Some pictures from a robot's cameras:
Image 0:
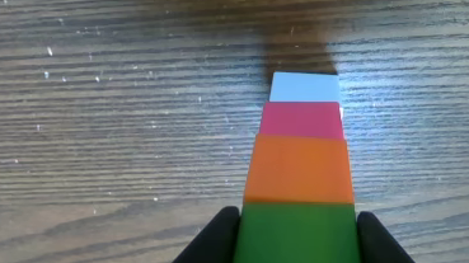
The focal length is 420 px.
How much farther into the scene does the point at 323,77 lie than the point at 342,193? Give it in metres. approx. 0.065 m
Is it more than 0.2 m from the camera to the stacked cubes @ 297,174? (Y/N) N
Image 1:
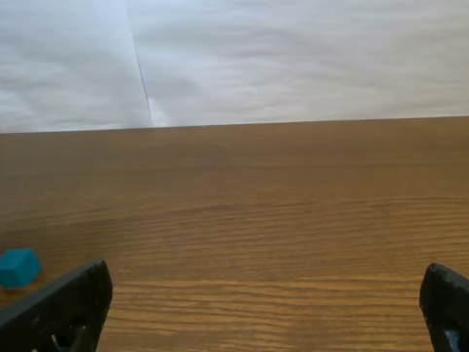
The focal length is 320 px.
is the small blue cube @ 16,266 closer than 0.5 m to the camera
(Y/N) Y
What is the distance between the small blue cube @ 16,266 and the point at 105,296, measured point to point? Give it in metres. approx. 0.291 m
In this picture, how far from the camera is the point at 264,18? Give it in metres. approx. 0.533 m
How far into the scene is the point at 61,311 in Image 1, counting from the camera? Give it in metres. approx. 0.079 m
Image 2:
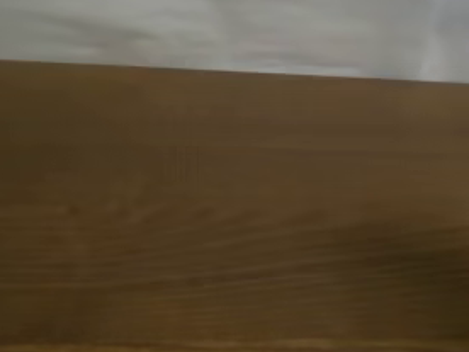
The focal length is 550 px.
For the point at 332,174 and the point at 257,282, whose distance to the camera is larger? the point at 332,174
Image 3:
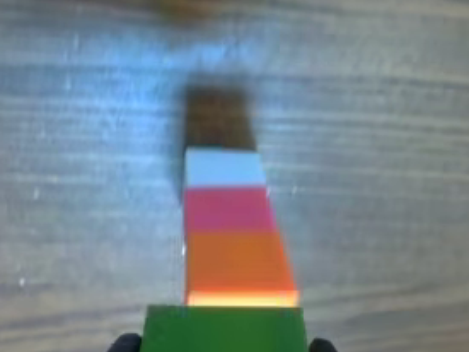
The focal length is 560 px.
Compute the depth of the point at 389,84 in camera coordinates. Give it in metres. approx. 0.190 m
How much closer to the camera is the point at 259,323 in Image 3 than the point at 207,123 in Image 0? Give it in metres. 0.089 m
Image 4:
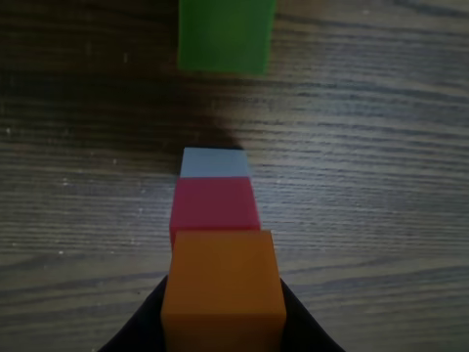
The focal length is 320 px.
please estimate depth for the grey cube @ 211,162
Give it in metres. approx. 0.123 m
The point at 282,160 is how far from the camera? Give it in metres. approx. 0.138 m
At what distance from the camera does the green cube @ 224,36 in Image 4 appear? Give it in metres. approx. 0.086 m
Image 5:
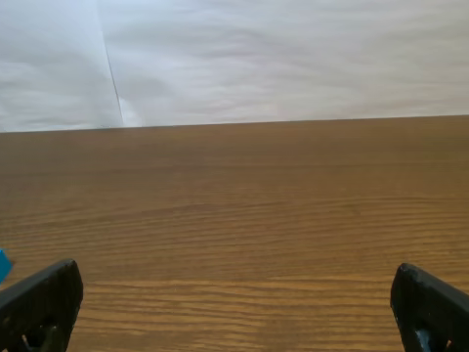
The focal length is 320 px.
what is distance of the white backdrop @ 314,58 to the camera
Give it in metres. approx. 0.568 m
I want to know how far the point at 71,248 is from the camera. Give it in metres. approx. 0.360 m
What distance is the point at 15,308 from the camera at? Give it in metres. approx. 0.071 m
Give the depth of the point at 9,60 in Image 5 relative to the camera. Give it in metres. approx. 0.577 m
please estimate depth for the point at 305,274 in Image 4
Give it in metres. approx. 0.175 m
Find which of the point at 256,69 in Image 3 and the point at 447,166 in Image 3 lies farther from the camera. the point at 447,166 in Image 3
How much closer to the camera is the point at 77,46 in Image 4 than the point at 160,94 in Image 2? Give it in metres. 0.466 m
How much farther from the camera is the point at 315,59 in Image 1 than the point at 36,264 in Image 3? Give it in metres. 0.346 m
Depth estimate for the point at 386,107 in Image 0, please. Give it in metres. approx. 0.163 m
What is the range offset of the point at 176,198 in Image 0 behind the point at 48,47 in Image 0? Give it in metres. approx. 0.034 m
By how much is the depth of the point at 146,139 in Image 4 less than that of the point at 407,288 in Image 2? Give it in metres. 0.237 m
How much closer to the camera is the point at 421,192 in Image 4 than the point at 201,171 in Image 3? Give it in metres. 0.027 m
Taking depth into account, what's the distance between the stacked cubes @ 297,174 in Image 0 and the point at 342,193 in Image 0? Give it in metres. approx. 0.012 m
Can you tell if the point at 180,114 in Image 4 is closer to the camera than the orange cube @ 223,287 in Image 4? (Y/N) N
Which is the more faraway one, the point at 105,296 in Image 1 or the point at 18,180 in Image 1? the point at 18,180 in Image 1
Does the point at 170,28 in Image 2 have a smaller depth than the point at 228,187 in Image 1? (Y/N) N
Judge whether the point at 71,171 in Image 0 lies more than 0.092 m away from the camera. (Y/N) Y
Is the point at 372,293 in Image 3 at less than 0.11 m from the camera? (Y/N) N
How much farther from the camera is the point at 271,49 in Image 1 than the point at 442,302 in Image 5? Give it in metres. 0.484 m
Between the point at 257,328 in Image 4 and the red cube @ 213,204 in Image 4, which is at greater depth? the red cube @ 213,204 in Image 4
